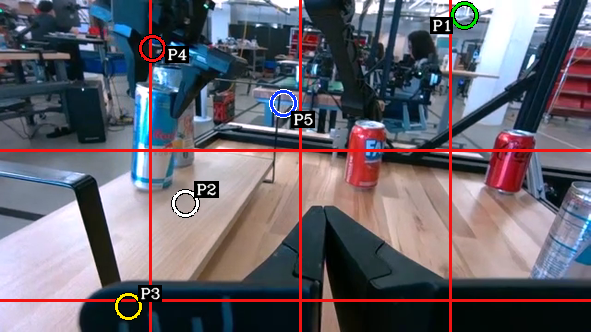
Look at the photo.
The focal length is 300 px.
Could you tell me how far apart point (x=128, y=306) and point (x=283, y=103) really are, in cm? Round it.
194 centimetres.

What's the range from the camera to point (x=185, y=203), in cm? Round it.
39 centimetres.

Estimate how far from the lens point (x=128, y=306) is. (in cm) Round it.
4 centimetres.

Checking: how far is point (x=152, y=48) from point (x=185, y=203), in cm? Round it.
20 centimetres.

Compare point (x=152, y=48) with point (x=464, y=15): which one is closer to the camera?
Point (x=152, y=48).

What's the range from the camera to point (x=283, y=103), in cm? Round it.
192 centimetres.

